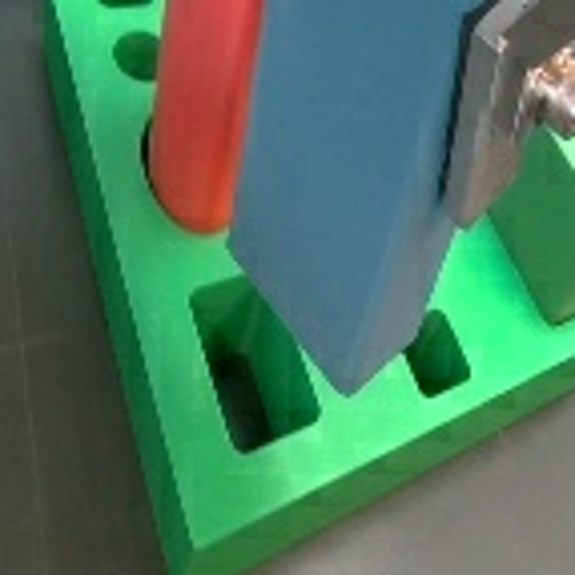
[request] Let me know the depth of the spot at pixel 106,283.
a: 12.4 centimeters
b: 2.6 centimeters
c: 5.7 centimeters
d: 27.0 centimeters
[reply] d
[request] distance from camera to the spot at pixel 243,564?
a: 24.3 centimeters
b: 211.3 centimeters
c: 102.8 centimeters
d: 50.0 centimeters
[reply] a
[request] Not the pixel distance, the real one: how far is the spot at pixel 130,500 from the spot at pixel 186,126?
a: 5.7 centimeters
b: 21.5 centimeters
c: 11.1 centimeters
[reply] c
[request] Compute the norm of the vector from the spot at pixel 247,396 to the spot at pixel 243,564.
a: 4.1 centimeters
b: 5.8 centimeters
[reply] b
